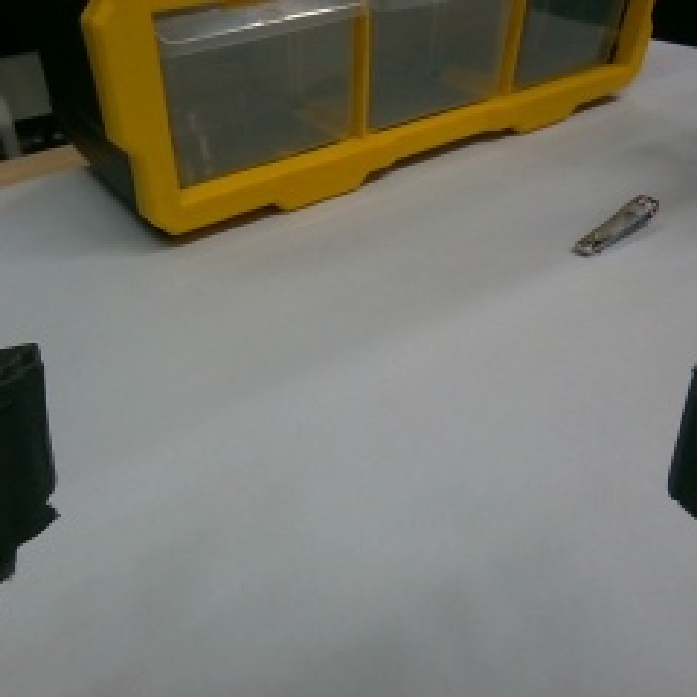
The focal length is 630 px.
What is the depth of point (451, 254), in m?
0.311
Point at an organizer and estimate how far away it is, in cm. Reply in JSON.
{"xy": [239, 106], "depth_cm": 31.2}
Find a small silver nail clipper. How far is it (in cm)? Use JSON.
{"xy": [634, 216], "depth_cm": 31.7}
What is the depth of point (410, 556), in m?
0.183
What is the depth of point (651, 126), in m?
0.433
